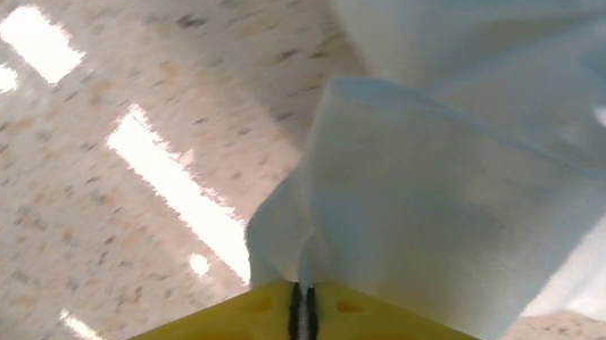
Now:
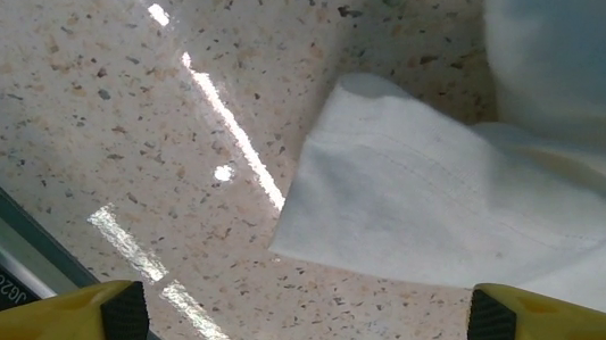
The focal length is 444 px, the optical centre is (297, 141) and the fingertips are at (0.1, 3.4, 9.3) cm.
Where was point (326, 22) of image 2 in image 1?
[171, 37]
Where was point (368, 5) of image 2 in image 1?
[208, 10]
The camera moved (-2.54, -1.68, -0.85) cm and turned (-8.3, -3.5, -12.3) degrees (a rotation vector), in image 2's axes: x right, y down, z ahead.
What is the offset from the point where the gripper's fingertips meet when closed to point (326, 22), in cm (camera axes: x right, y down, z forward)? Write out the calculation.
In image 1: (171, 37)
Lens distortion: small
Without the rotation = (171, 37) rotated by (8.3, 3.5, 12.3) degrees = (227, -54)
Parallax in x = 227 - 326 = -99 px
Pixels from centre = 227 - 297 = -70 px
Depth = (focal length * move right - pixels from centre * move ahead) / parallax = (444 * (-2.54) - (-70) * (-0.85)) / (-99) = (-1127.76 - 59.5) / (-99) = -1187.26 / (-99) = 12.0 cm
Right of the camera = (x - centre x) * depth / focal length = (326 - 297) * 12.0 / 444 = 0.8 cm
Down from the camera = (y - centre y) * depth / focal length = (22 - 141) * 12.0 / 444 = -3.2 cm
From the fingertips = (right, down, depth) - fingertips = (0.8, -3.2, 12.0) - (0.1, 3.4, 9.3) = (0.7, -6.6, 2.7) cm
If I closed now, would that point be between the fingertips? no
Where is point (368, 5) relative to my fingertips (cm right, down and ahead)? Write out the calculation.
In image 1: (208, 10)
Lens distortion: small
Without the rotation = (208, 10) rotated by (8.3, 3.5, 12.3) degrees = (270, -76)
Parallax in x = 270 - 368 = -98 px
Pixels from centre = 270 - 297 = -27 px
Depth = (focal length * move right - pixels from centre * move ahead) / parallax = (444 * (-2.54) - (-27) * (-0.85)) / (-98) = (-1127.76 - 22.95) / (-98) = -1150.71 / (-98) = 11.7 cm
Right of the camera = (x - centre x) * depth / focal length = (368 - 297) * 11.7 / 444 = 1.9 cm
Down from the camera = (y - centre y) * depth / focal length = (5 - 141) * 11.7 / 444 = -3.6 cm
From the fingertips = (right, down, depth) - fingertips = (1.9, -3.6, 11.7) - (0.1, 3.4, 9.3) = (1.8, -7.0, 2.4) cm
If I closed now, would that point be between the fingertips? no
